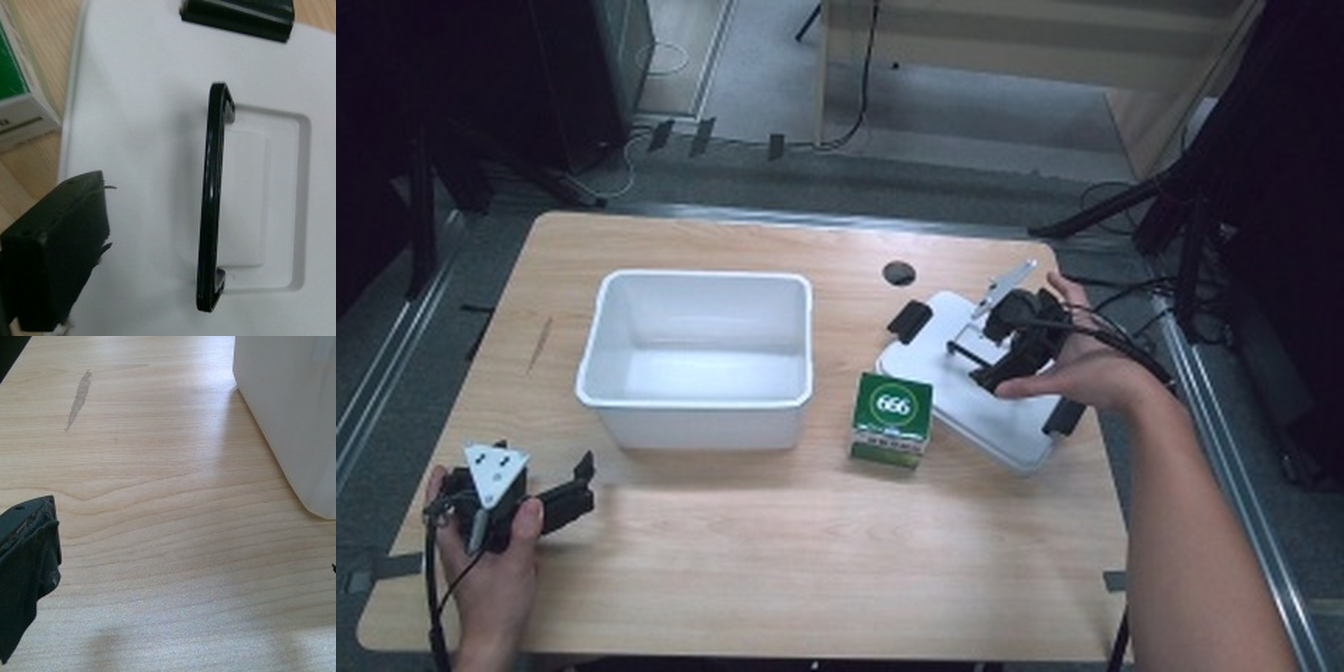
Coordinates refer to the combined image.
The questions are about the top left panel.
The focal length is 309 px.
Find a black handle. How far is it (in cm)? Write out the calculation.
Position in the image: (211, 197)
Edge pixels: (209, 311), (222, 82)
Apparent size = sqrt((222 - 209)^2 + (311 - 82)^2) = 229 px
Actual size: about 9.9 cm
Depth = focal length * actual size / apparent size = 309 * 9.9 / 229 = 13.4 cm
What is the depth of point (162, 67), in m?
0.170
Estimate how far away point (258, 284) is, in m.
0.185
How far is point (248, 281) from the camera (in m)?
0.182
